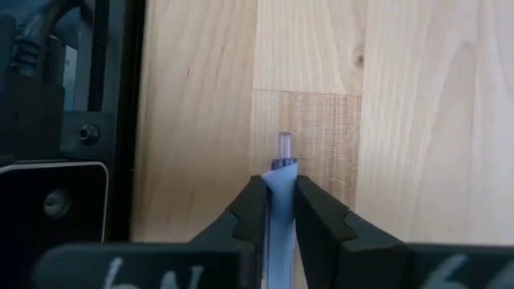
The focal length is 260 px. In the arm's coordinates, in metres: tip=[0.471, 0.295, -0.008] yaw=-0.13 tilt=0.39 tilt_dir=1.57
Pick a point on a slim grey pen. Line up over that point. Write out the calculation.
Slim grey pen: at (280, 181)
Spot straight below the gripper: (283, 189)
Gap right in the image: about -0.002 m
Gap up in the image: about 0.005 m
Image right, in the arm's axes = (cos(yaw), sin(yaw)) = (cos(-0.13), sin(-0.13)) = (0.992, -0.130)
Image up, in the arm's axes = (-sin(yaw), cos(yaw)) = (0.130, 0.992)
Move = gap right * image right + gap up * image up = -0.002 * (0.992, -0.130) + 0.005 * (0.130, 0.992) = (-0.001, 0.005) m
Target = tip + move = (0.471, 0.295) + (-0.001, 0.005) = (0.470, 0.300) m
Distance to move = sqrt((-0.001)^2 + 0.005^2) = 0.005 m
Already lined up (within 0.02 m)? 0.005 < 0.02, so yes
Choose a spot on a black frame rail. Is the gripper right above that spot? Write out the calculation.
Black frame rail: at (112, 95)
Spot straight below the gripper: (283, 189)
Gap right in the image: about -0.067 m
Gap up in the image: about 0.038 m
Image right, in the arm's axes = (cos(yaw), sin(yaw)) = (cos(-0.13), sin(-0.13)) = (0.992, -0.130)
Image up, in the arm's axes = (-sin(yaw), cos(yaw)) = (0.130, 0.992)
Move = gap right * image right + gap up * image up = -0.067 * (0.992, -0.130) + 0.038 * (0.130, 0.992) = (-0.062, 0.046) m
Target = tip + move = (0.471, 0.295) + (-0.062, 0.046) = (0.409, 0.341) m
Distance to move = sqrt((-0.062)^2 + 0.046^2) = 0.077 m
Lined up (within 0.02 m)? 0.077 >= 0.02, so no
